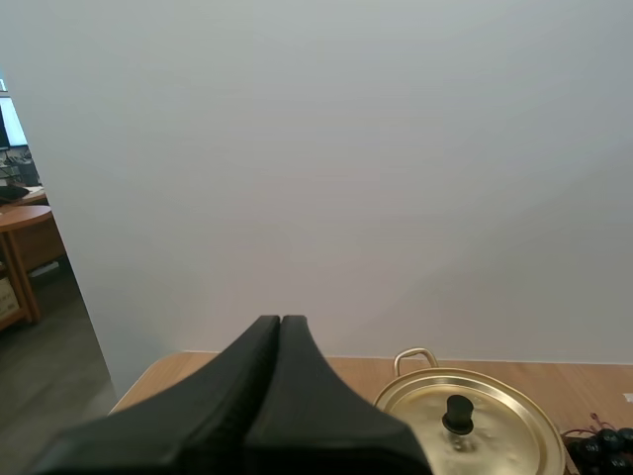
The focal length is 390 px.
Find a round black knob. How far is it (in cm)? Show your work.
Pixel: (458, 418)
Opposite edges: (457, 395), (457, 433)
Apparent size = 433 - 395 = 38 px
True size: about 3.3 cm
Depth = focal length * true size / apparent size = 390 * 3.3 / 38 = 33.9 cm
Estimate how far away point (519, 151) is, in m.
0.453
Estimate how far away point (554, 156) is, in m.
0.450
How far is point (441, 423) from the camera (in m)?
0.360
